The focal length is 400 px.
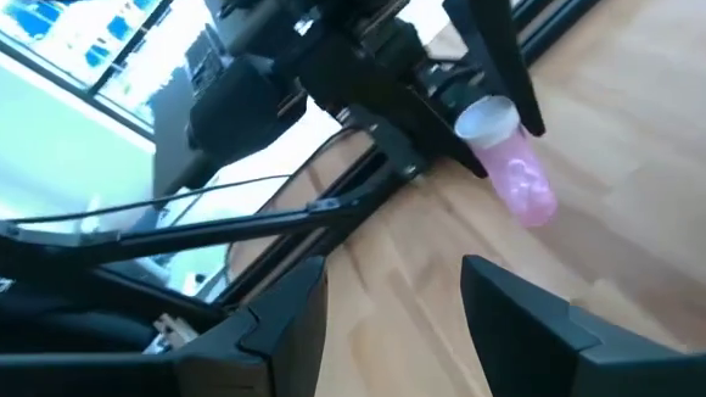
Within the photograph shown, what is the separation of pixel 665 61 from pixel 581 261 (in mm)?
197

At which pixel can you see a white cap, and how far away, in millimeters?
(488, 121), 174 millimeters

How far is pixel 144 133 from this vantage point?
116.16 inches

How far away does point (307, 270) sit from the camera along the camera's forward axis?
0.309 ft

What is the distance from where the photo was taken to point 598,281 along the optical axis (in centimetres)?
28.4

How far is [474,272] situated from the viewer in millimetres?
95

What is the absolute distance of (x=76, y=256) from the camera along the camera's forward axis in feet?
1.209

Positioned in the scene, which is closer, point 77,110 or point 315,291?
point 315,291

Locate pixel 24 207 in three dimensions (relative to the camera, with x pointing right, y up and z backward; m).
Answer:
(-2.267, -0.064, -2.745)

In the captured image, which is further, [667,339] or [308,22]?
[667,339]

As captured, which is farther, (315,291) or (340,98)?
(340,98)

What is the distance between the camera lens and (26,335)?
1.172 meters

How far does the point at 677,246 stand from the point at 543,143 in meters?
0.145

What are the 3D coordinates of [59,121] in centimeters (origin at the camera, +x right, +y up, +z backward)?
(-196.4, 51.6, -265.7)

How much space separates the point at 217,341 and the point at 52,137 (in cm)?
330.7

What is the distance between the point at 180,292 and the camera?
0.461 m

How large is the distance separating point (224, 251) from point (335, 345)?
0.294 meters

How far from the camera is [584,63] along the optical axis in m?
0.387
